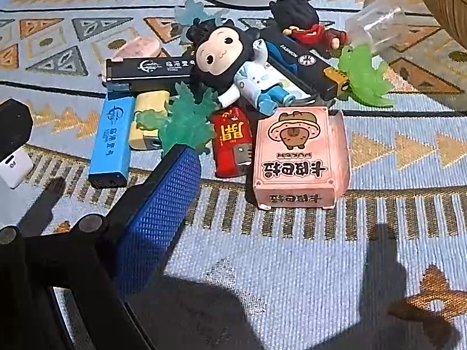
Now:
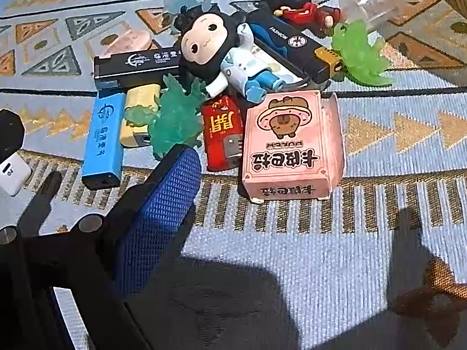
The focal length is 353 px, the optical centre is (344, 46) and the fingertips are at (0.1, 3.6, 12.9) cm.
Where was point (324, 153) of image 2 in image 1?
[332, 165]
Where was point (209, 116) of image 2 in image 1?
[219, 125]
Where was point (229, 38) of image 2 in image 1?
[244, 52]
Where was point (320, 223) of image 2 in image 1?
[324, 230]
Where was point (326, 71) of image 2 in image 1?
[334, 90]
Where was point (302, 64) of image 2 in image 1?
[312, 82]
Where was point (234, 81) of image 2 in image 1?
[247, 93]
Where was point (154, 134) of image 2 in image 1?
[165, 139]
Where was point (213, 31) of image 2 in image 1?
[229, 44]
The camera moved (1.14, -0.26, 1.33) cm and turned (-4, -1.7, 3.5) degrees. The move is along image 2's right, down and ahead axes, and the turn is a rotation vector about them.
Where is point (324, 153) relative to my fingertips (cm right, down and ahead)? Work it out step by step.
In image 1: (332, 165)
Lens distortion: small
With the camera's turn undone = (332, 165) rotated by (4, 1.7, -3.5) degrees = (349, 138)
Shift in x = 349 - 324 = 25 px
Pixels from centre = 349 - 344 = 5 px
Depth = (focal length * move right - pixels from centre * move ahead) / shift = (353 * 1.14 - 5 * 1.33) / 25 = (402.42 - 6.65) / 25 = 395.77 / 25 = 15.8 cm
Right of the camera = (x - centre x) * depth / focal length = (324 - 344) * 15.8 / 353 = -0.9 cm
Down from the camera = (y - centre y) * depth / focal length = (153 - 46) * 15.8 / 353 = 4.8 cm
Offset = (right, down, depth) - fingertips = (-0.9, 4.8, 15.8) - (0.1, 3.6, 12.9) = (-1.0, 1.2, 2.9) cm
If I closed now, would that point be between the fingertips? no
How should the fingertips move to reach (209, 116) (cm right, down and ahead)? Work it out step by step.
In image 1: (219, 125)
Lens distortion: too large to triangulate
Depth ≈ 18.6 cm
Right of the camera ≈ -7.7 cm
Down from the camera ≈ 4.0 cm
Offset = (right, down, depth) - fingertips = (-7.7, 4.0, 18.6) - (0.1, 3.6, 12.9) = (-7.8, 0.4, 5.7) cm
If I closed now, would that point be between the fingertips? no
